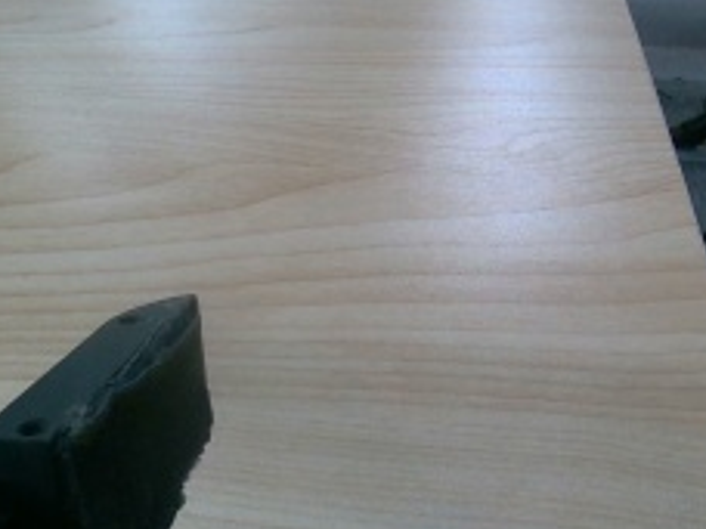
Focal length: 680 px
what depth is the spot at pixel <596, 258> at Depth: 19.1 cm.
distance from camera to the spot at pixel <596, 385>? Somewhere near 16.1 cm.
need distance the spot at pixel <444, 493> to the spot at pixel <267, 85> 17.9 cm or so.
How much is the distance from the spot at pixel <487, 4> to the spot at pixel <695, 57>? That's roughly 135.1 cm.
how far is it the spot at pixel <596, 385> to the spot at pixel <335, 119> They're about 13.6 cm apart.
I'm trying to figure out if the spot at pixel <444, 493> or the spot at pixel <695, 57> is closer to the camera. Which? The spot at pixel <444, 493> is closest.
i need the depth for the spot at pixel <487, 4> Its depth is about 30.9 cm.
Determine whether the spot at pixel <335, 119> is located at a distance greater than 20 cm from the camera. (yes/no) Yes.
